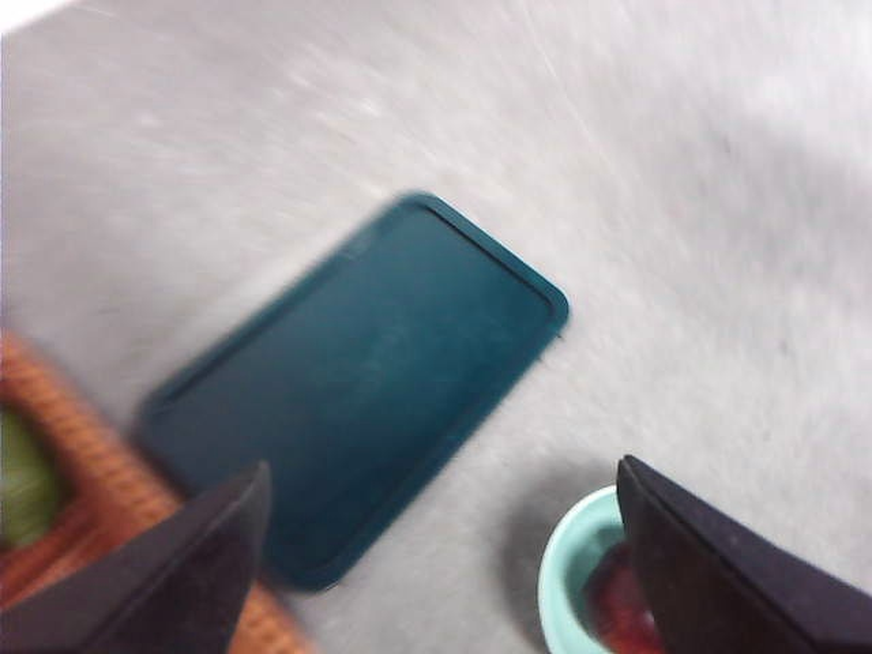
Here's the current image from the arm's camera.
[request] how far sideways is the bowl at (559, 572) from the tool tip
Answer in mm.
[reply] right 65 millimetres
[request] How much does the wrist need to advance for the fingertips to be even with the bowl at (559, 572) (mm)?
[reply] 184 millimetres
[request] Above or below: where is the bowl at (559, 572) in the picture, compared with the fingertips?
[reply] below
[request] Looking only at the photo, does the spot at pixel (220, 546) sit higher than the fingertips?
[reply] no
